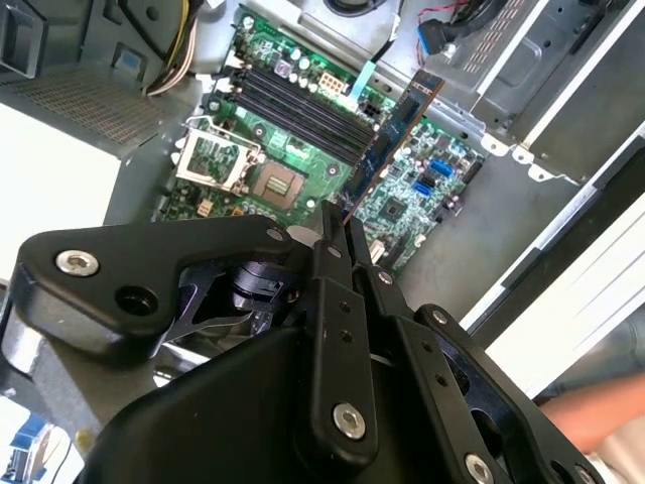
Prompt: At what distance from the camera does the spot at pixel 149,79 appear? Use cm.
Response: Depth: 34.0 cm.

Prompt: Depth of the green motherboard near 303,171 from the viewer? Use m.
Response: Maybe 0.373 m.

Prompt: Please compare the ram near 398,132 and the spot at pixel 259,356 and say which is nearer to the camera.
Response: Pretty sure it's the spot at pixel 259,356.

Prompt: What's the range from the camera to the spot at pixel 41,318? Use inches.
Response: Estimated at 2.5 in.

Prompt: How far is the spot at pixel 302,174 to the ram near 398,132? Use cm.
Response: Estimated: 23.6 cm.

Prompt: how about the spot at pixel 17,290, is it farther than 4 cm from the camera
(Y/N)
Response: Y

